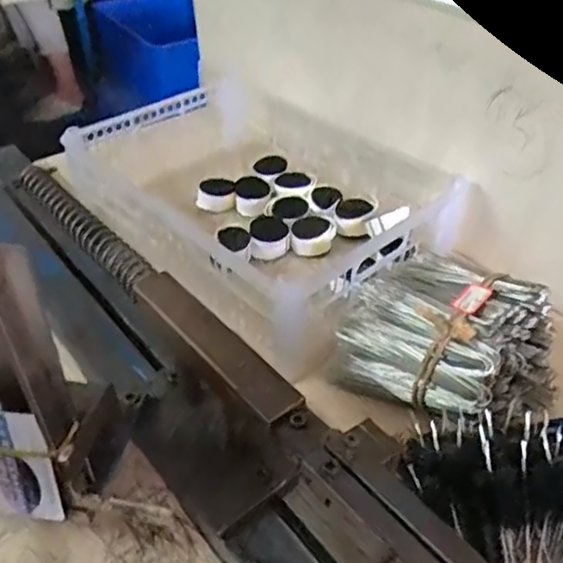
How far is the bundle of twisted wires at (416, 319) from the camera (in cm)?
55.9
